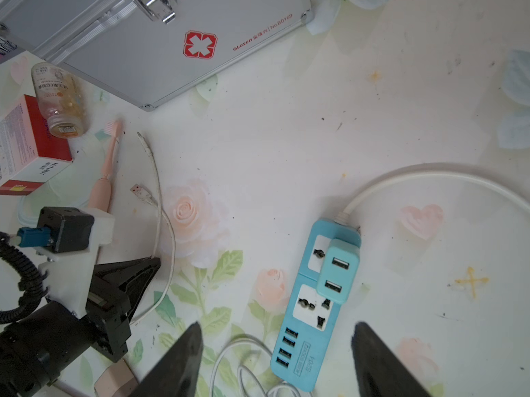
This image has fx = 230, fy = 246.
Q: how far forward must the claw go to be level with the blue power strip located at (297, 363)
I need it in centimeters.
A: 8 centimeters
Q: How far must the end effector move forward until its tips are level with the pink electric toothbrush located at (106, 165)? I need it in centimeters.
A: 26 centimeters
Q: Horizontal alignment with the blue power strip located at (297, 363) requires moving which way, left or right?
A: right
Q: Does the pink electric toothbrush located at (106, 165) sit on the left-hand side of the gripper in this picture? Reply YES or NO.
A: YES
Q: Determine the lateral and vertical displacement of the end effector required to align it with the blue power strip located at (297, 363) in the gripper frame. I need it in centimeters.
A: right by 2 centimeters, then down by 15 centimeters
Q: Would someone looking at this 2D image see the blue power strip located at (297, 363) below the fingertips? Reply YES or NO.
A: YES
